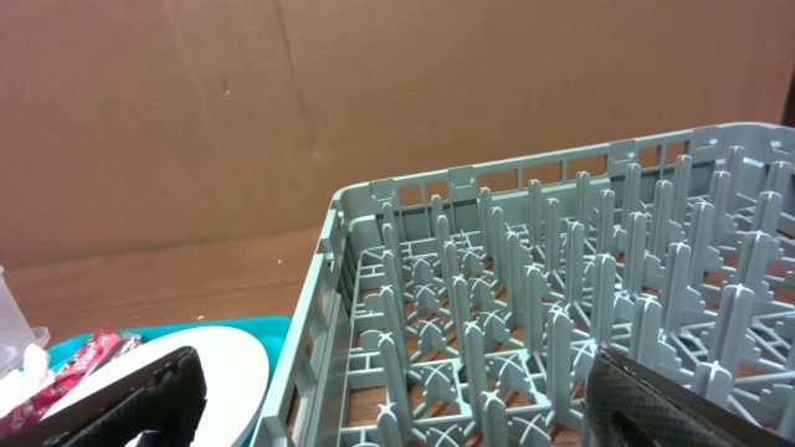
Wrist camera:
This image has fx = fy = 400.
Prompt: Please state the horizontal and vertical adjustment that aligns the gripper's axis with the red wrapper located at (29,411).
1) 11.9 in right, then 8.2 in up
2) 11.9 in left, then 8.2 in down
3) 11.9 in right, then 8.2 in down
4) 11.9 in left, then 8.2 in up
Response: 2) 11.9 in left, then 8.2 in down

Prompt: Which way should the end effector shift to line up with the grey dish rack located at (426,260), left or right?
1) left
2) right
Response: 2) right

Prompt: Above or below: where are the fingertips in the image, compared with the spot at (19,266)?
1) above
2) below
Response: 2) below

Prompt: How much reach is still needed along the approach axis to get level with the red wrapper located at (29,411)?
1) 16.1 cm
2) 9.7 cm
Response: 1) 16.1 cm

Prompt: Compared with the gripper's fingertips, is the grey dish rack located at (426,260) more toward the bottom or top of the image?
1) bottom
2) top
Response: 2) top

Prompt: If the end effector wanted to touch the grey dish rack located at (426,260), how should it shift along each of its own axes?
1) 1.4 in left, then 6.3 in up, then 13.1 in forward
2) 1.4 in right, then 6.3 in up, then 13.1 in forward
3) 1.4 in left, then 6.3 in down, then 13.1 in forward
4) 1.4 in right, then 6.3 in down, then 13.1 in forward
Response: 4) 1.4 in right, then 6.3 in down, then 13.1 in forward

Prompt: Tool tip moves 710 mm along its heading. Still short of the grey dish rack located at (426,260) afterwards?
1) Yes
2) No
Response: 2) No

